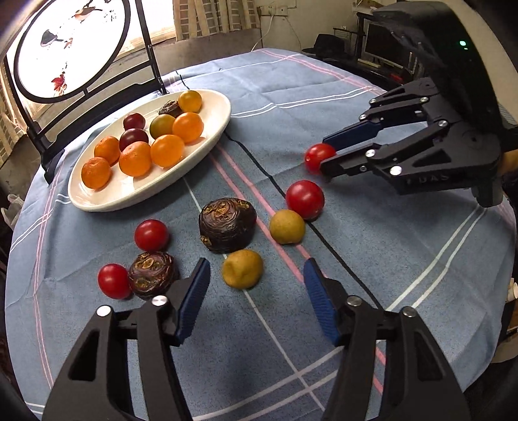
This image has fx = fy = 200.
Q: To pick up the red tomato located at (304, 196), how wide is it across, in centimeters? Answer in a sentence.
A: The red tomato located at (304, 196) measures 3.1 centimeters across.
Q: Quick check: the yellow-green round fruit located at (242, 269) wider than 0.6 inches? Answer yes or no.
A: Yes.
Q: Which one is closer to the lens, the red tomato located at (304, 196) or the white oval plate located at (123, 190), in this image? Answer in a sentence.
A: Comparing the red tomato located at (304, 196) with the white oval plate located at (123, 190), the nearer to the camera is the red tomato.
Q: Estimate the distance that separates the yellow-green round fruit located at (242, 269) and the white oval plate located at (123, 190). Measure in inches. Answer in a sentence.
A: The segment joining the yellow-green round fruit located at (242, 269) and the white oval plate located at (123, 190) has a length of 6.8 inches.
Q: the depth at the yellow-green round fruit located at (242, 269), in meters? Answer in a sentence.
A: Relative to the camera, the yellow-green round fruit located at (242, 269) sits at a depth of 0.121 meters.
